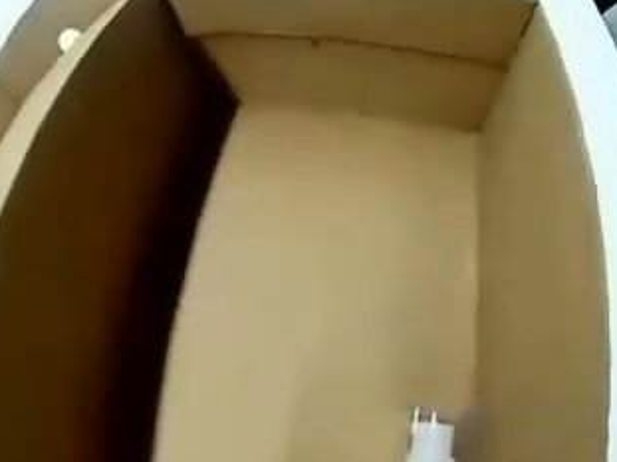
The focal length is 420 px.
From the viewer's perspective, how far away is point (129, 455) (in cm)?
13.9

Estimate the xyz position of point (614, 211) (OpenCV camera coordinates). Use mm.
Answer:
(165, -18, 186)

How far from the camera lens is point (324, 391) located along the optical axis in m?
0.15

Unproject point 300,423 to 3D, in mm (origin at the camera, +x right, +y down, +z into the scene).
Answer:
(-4, 72, 146)

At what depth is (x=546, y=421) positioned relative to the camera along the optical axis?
0.289 feet

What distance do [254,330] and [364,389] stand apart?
4.9cm

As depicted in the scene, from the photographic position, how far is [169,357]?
0.521 ft

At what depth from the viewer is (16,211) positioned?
0.10 m

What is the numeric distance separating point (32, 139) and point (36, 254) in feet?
0.11

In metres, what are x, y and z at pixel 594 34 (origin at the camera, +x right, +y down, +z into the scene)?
(0.224, -0.178, 0.261)

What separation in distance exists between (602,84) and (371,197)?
20.4 cm

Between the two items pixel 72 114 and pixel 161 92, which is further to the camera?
pixel 161 92

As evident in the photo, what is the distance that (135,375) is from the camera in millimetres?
152

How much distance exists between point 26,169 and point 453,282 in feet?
0.54

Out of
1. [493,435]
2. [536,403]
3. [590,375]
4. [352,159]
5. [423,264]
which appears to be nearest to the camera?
[590,375]

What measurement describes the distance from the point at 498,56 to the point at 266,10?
0.318 ft

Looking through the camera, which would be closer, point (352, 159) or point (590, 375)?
point (590, 375)

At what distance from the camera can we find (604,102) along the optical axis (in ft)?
0.74

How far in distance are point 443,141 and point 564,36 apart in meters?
0.17

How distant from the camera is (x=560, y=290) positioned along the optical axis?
0.10 metres

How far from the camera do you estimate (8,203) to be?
9.4 cm

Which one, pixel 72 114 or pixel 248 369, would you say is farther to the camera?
pixel 248 369

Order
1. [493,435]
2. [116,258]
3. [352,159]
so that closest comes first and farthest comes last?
[493,435] < [116,258] < [352,159]
